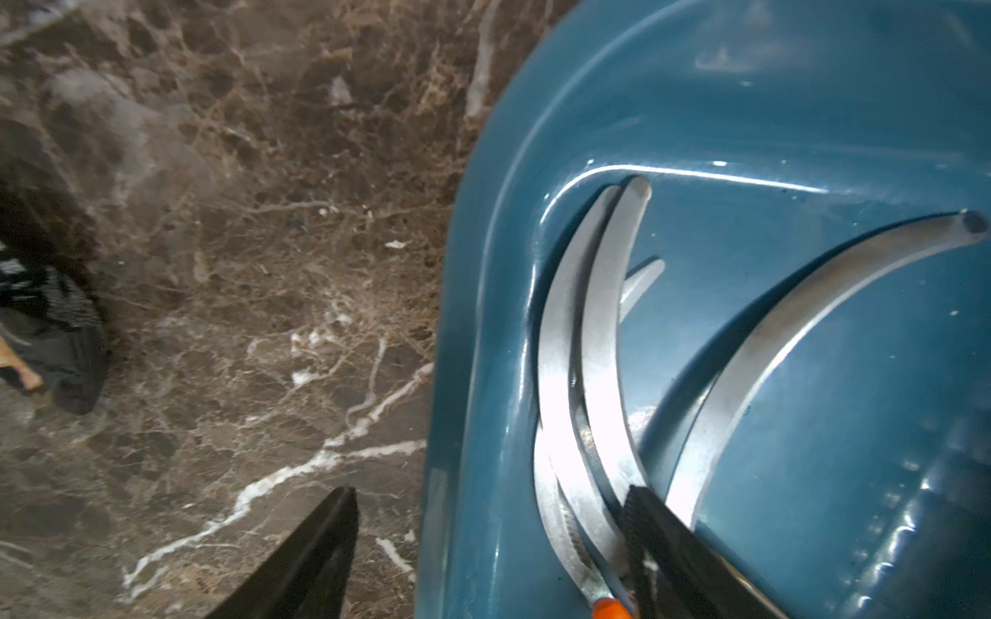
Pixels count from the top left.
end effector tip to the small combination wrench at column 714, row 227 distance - can't see any small combination wrench
L/R of the blades at column 606, row 332 w.r.t. gripper - right
